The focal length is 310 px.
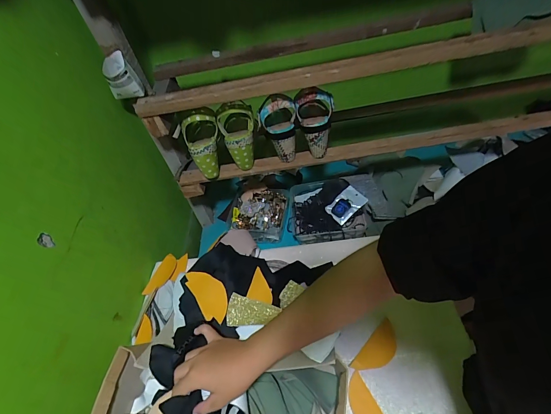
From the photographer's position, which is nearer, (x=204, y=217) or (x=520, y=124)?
(x=520, y=124)

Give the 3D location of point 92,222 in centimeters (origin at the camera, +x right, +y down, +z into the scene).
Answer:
(-31.8, 2.6, 53.2)

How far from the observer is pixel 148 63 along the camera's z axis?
797mm

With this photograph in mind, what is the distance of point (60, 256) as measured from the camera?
1.486 feet

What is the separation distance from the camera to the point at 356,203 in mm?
806

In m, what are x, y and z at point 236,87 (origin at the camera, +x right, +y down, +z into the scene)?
(-0.072, -0.222, 0.570)

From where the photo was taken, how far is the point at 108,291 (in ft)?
1.796

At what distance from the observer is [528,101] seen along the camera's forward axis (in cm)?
87.2

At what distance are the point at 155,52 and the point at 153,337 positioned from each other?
71.9 cm

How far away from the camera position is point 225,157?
2.562 ft

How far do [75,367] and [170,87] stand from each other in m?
0.573

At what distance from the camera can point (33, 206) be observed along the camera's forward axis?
1.388 ft

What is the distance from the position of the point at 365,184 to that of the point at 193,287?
0.558m

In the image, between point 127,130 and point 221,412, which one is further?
point 127,130

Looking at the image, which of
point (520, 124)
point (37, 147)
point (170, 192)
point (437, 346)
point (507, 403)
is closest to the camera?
point (507, 403)

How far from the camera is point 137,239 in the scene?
2.244 feet

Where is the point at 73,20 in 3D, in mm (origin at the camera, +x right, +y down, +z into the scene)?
(-334, -308, 507)

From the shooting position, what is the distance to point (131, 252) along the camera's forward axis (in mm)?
652

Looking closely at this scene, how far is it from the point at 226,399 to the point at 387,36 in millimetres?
676

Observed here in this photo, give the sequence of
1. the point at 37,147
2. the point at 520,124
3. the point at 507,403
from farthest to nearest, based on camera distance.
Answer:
1. the point at 520,124
2. the point at 37,147
3. the point at 507,403

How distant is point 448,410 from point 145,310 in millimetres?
546

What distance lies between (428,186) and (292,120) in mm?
454
